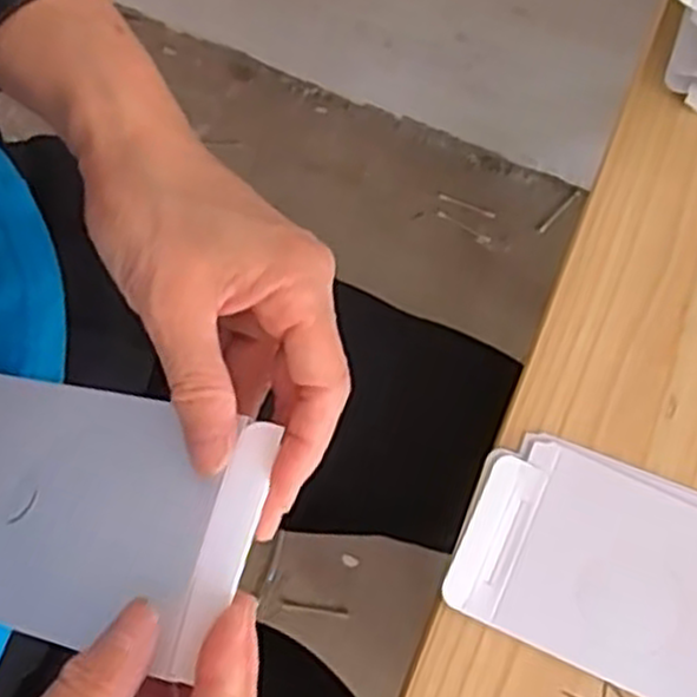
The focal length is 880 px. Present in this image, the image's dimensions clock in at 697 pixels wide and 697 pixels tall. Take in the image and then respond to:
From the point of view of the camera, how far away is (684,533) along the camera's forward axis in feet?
1.486

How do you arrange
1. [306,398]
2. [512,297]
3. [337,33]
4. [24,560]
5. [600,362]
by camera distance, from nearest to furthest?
[306,398] → [24,560] → [600,362] → [337,33] → [512,297]

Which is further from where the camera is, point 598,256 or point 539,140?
point 539,140

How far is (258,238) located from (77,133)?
0.069m

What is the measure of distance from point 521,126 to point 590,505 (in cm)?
55.3

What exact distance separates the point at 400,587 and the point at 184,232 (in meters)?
0.689

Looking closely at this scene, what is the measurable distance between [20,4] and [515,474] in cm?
31.8

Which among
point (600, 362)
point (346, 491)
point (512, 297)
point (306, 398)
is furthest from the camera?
point (512, 297)

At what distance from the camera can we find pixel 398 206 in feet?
3.273

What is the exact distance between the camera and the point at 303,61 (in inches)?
37.24

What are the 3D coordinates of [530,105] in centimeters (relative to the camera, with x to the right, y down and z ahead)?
(18.5, -24.7, 86.9)

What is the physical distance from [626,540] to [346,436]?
186 mm

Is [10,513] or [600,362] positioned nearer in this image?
[10,513]

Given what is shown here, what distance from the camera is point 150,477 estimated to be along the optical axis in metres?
0.312

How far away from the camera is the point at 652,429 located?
1.551 ft

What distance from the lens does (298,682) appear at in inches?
21.76

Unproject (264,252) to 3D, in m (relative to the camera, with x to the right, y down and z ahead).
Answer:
(-0.026, -0.031, 0.285)

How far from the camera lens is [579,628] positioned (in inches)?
17.65

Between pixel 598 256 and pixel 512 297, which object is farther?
pixel 512 297

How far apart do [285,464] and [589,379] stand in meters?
0.243

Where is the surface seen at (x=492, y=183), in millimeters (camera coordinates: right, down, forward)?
(166, -190, 992)

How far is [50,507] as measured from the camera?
0.329m

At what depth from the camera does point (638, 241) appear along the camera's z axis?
50.1cm
